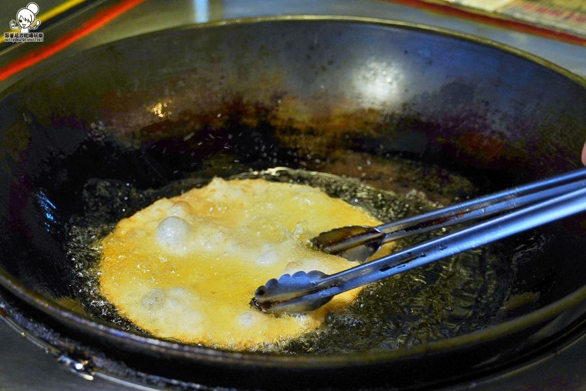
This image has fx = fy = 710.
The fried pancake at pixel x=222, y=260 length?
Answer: My estimate is 19.0 centimetres.
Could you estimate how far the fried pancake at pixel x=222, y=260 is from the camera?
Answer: 47.0 centimetres, roughly.
